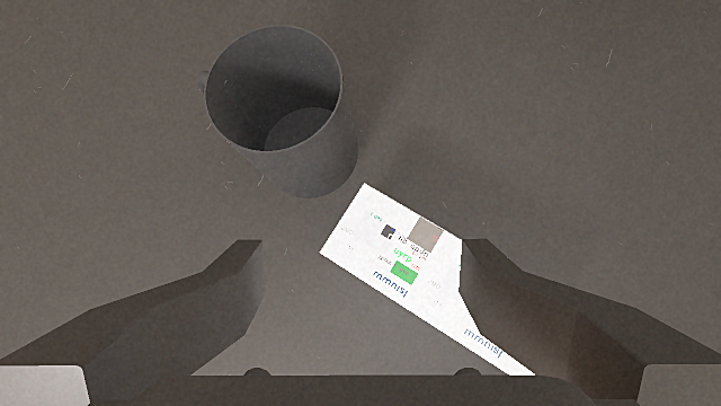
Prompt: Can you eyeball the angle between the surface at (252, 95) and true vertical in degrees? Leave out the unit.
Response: 0

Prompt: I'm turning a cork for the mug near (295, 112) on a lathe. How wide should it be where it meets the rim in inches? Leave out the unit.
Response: 4

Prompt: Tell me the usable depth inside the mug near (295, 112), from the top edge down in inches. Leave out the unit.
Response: 5

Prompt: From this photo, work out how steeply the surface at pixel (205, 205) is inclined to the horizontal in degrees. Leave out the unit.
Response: 0

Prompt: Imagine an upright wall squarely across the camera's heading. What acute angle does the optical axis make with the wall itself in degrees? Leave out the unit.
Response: 14

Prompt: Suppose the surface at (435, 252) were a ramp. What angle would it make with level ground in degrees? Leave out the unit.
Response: 0

